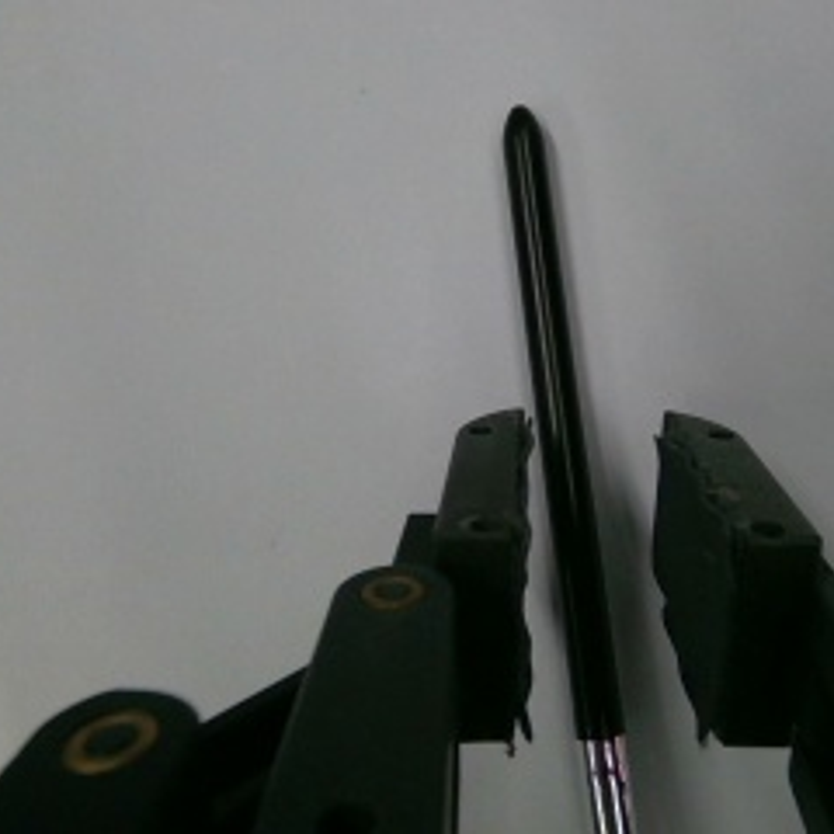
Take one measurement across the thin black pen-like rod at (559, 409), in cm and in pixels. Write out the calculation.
Actual size: about 10.4 cm
Edge pixels: (521, 108), (601, 739)
Size in the image = sqrt((601 - 521)^2 + (739 - 108)^2) = 636 px
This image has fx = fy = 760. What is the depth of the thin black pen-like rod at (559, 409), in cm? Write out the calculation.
Depth = focal length * actual size / size in the image = 760 * 10.4 / 636 = 12.4 cm
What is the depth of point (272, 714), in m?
0.064
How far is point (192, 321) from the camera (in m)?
0.131
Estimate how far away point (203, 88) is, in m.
0.139
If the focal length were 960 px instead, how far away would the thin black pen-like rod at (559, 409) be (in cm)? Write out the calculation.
Depth = focal length * actual size / size in the image = 960 * 10.4 / 636 = 15.7 cm
